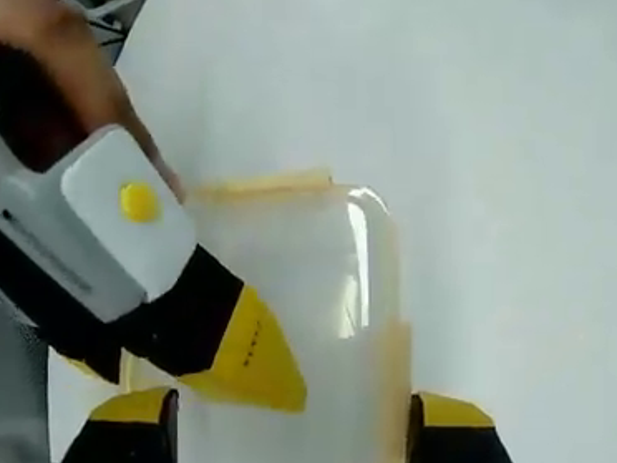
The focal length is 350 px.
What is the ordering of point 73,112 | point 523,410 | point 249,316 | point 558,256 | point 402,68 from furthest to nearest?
point 402,68 > point 558,256 > point 523,410 > point 249,316 > point 73,112

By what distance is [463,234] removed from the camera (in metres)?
0.20

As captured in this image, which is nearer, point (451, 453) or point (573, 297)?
point (451, 453)

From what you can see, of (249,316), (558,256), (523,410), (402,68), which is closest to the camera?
(249,316)

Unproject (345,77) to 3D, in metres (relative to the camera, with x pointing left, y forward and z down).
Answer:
(-0.030, 0.247, -0.117)

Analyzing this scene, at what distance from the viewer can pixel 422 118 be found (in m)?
0.23

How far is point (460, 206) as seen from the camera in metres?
0.20

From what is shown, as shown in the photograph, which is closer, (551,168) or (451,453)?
(451,453)

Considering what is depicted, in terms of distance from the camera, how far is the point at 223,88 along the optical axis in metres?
0.26

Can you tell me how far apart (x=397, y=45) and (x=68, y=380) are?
0.37 meters

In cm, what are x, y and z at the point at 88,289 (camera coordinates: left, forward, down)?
(4.3, 5.9, 1.2)

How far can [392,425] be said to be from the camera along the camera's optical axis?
16.9cm

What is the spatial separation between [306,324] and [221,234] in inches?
3.12

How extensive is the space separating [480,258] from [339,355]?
100mm

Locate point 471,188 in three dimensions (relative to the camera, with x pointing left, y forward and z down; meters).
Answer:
(-0.104, 0.205, -0.027)

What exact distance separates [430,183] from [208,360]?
7.08 inches

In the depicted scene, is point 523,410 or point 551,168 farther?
point 551,168

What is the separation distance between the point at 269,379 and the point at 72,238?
0.06 metres

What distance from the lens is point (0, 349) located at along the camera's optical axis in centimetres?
19.3

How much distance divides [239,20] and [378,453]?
37.0 cm

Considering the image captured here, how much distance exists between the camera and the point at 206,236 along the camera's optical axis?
0.22 m

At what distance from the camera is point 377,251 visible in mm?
202

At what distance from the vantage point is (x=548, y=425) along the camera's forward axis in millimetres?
150
